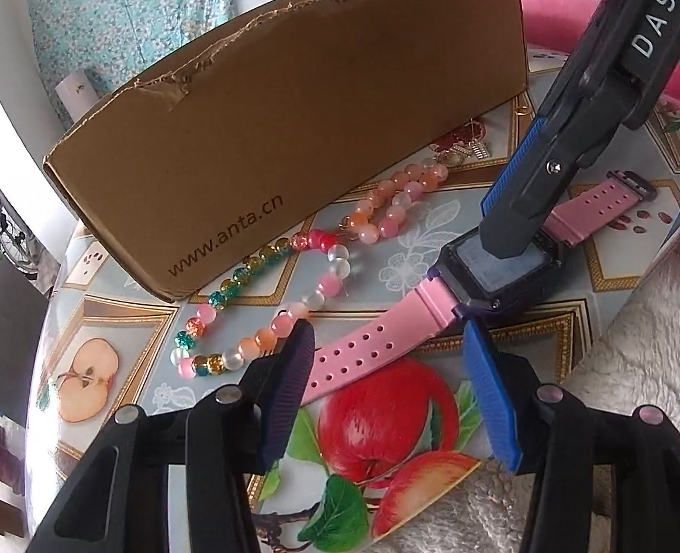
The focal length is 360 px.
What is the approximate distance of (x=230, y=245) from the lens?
19.4cm

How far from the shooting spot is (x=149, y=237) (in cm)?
16.8

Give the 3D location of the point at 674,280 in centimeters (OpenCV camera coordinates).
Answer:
(15.0, 0.7, 11.0)

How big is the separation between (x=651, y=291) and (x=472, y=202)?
9.9 centimetres

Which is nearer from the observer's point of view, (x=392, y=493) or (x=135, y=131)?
(x=392, y=493)

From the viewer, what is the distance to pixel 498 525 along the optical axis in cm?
9.5

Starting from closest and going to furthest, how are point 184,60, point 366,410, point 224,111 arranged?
point 366,410
point 224,111
point 184,60

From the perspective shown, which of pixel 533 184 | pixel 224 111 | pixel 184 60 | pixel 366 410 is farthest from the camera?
pixel 184 60

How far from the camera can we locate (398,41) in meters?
0.159

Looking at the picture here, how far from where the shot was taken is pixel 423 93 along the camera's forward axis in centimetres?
18.7

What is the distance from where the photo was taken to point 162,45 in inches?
61.77

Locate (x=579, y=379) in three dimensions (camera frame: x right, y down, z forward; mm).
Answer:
(97, 46, 121)

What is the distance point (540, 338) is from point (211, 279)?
0.566 feet

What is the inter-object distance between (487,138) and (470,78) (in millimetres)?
42

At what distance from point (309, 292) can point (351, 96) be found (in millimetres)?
102

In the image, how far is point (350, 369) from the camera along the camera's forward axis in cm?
13.4

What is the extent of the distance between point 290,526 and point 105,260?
0.280 metres

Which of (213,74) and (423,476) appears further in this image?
(213,74)

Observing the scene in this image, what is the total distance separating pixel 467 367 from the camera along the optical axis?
119mm

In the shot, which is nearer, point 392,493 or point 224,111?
point 392,493

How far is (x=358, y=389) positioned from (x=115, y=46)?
89.57 inches

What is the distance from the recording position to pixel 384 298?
15.3 centimetres

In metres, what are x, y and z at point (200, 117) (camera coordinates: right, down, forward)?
(-0.066, -0.070, 0.144)
